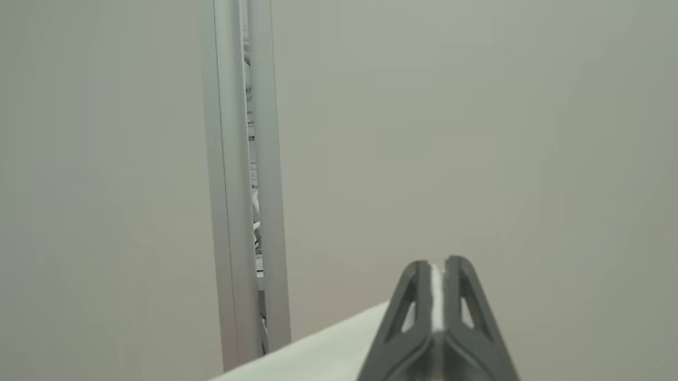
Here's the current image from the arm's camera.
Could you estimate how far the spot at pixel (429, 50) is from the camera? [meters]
The spot at pixel (429, 50) sits about 0.449 meters away.
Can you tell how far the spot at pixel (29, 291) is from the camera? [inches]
Estimated at 25.9 inches.
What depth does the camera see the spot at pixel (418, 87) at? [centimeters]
Maybe 45.2 centimeters.
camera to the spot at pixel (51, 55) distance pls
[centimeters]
Close to 64.7 centimeters.
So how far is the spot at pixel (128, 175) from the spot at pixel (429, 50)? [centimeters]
My estimate is 38.5 centimeters.
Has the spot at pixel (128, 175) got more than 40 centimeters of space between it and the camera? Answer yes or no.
Yes
